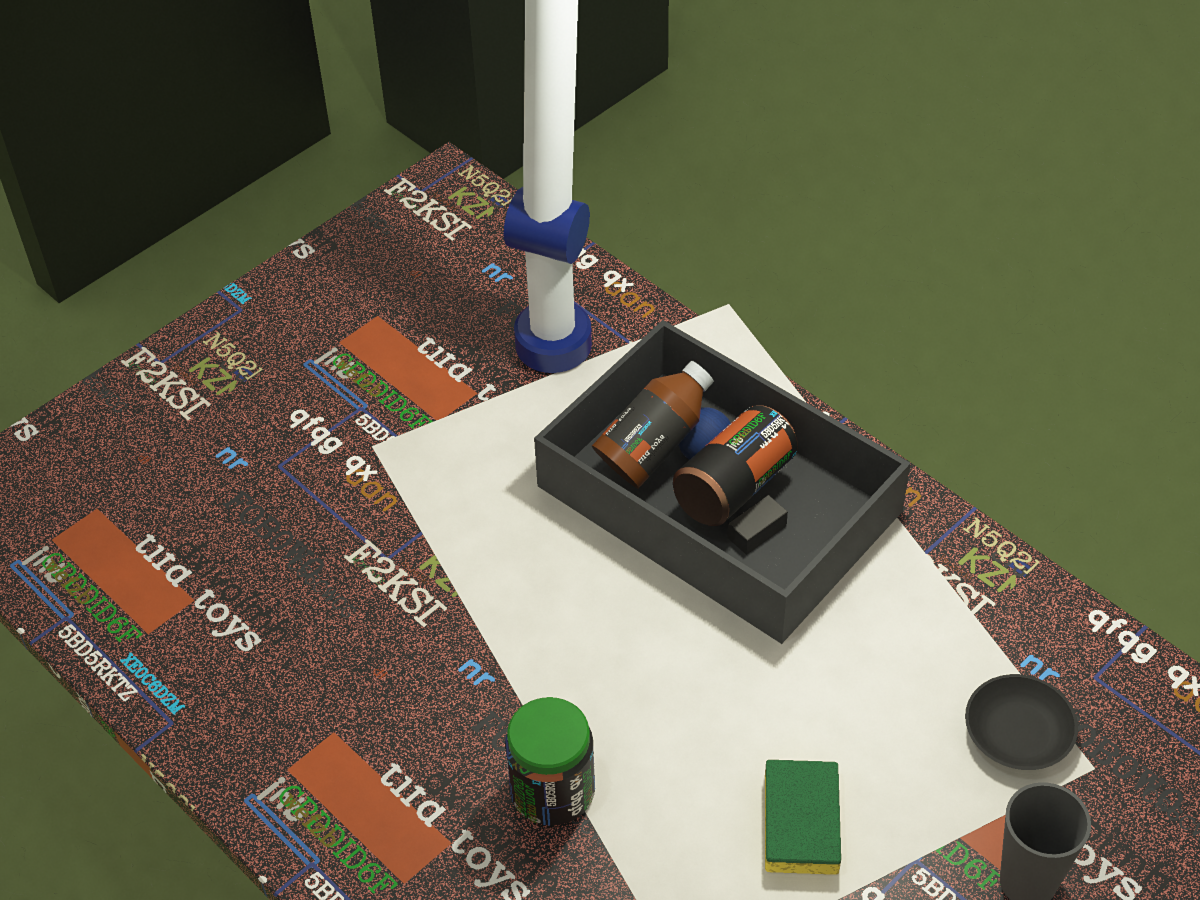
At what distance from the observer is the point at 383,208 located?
2.182 m

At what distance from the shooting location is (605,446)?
185.0 cm

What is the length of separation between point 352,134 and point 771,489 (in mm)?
1827

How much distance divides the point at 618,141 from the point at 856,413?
752mm

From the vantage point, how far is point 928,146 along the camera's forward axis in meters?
3.465

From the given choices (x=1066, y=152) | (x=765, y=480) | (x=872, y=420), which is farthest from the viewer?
(x=1066, y=152)

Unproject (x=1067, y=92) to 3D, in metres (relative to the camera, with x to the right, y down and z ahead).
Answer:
(0.859, -0.657, 3.551)

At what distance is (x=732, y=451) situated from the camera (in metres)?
1.827

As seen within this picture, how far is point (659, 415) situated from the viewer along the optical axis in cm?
184.8

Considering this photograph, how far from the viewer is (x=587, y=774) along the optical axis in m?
1.643

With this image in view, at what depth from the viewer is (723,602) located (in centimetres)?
182.0

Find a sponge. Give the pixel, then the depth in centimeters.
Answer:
(802,817), 165.3 centimeters

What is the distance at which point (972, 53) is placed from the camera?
362.7 centimetres

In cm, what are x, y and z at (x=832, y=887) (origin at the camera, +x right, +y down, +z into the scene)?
(19.7, 37.1, 163.9)

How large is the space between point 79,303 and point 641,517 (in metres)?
1.729

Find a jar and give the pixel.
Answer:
[550,761]

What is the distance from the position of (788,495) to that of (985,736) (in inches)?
12.57

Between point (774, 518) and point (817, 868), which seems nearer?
point (817, 868)

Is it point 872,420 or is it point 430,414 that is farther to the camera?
point 872,420
